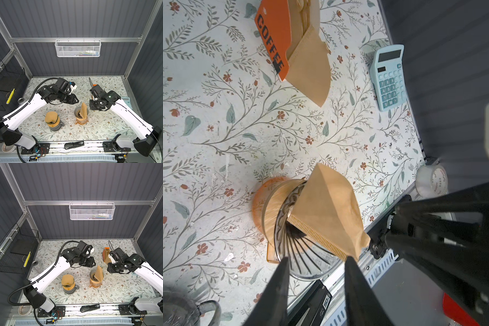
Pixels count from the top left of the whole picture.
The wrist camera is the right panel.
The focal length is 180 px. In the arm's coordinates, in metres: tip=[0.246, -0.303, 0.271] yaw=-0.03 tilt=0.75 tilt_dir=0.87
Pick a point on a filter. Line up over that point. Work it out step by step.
Filter: at (326, 208)
Where the gripper would land: (239, 208)
Error right in the image ≈ 0.057 m
Error up in the image ≈ 0.016 m
Image right, in the arm's axes = (cos(yaw), sin(yaw)) = (cos(-0.03), sin(-0.03)) = (1.000, -0.030)
Image up, in the arm's axes = (-sin(yaw), cos(yaw)) = (0.030, 1.000)
Move = error right · image right + error up · image up = 0.057 · (1.000, -0.030) + 0.016 · (0.030, 1.000) = (0.057, 0.014) m
Target = tip + move = (0.246, -0.303) + (0.057, 0.014) = (0.303, -0.289) m
Distance to move = √(0.057² + 0.014²) = 0.059 m
Lined up before the move (within 0.02 m)? 0.059 ≥ 0.02, so no
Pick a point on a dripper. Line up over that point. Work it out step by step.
Dripper: at (300, 251)
Where the gripper would land: (239, 208)
Error right in the image ≈ 0.056 m
Error up in the image ≈ -0.040 m
Image right, in the arm's axes = (cos(yaw), sin(yaw)) = (cos(-0.03), sin(-0.03)) = (1.000, -0.030)
Image up, in the arm's axes = (-sin(yaw), cos(yaw)) = (0.030, 1.000)
Move = error right · image right + error up · image up = 0.056 · (1.000, -0.030) + (-0.040) · (0.030, 1.000) = (0.055, -0.042) m
Target = tip + move = (0.246, -0.303) + (0.055, -0.042) = (0.301, -0.345) m
Distance to move = √(0.055² + (-0.042)²) = 0.069 m
Lined up before the move (within 0.02 m)? 0.069 ≥ 0.02, so no
